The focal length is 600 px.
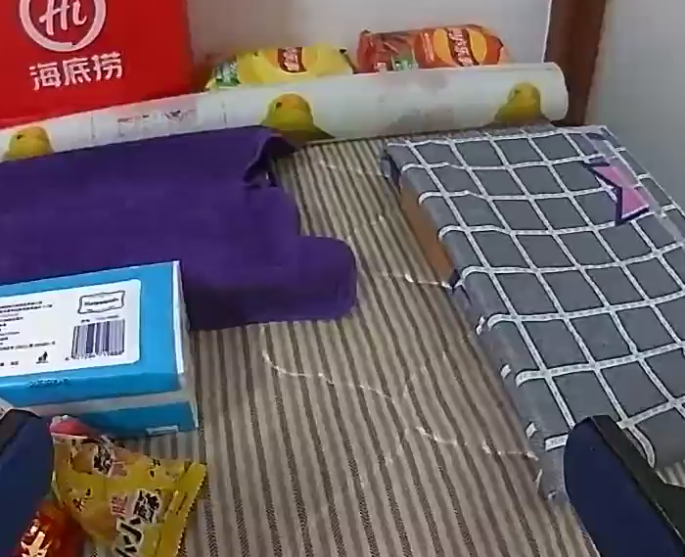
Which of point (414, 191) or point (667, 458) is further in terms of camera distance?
point (414, 191)

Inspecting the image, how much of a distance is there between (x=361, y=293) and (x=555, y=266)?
138 mm

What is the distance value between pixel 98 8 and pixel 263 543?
0.465 m

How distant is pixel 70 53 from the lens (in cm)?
50.4

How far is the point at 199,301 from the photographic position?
1.259 ft

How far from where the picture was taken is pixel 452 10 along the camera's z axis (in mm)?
682

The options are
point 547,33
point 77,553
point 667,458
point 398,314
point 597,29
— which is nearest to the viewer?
point 77,553

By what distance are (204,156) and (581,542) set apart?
0.425m

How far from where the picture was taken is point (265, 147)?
0.503 meters

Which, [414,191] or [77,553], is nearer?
[77,553]

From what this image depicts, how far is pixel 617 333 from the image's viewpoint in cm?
36.4

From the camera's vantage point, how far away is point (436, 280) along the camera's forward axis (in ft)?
1.436

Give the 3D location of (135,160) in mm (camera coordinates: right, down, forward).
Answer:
(-185, -105, 514)

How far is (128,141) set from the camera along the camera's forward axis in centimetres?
51.6

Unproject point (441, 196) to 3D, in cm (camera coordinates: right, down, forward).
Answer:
(7.5, -6.1, 44.7)

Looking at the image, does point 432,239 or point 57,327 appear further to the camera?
point 432,239

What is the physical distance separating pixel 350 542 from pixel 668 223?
35.3cm

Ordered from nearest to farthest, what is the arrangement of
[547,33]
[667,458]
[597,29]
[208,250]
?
[667,458] < [208,250] < [597,29] < [547,33]

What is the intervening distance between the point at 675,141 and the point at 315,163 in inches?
15.72

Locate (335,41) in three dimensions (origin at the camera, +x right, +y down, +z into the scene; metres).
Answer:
(-0.007, -0.280, 0.680)

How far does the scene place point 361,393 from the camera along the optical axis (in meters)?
0.360

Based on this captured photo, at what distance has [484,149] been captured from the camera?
51.4 centimetres

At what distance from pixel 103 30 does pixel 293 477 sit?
0.429 m
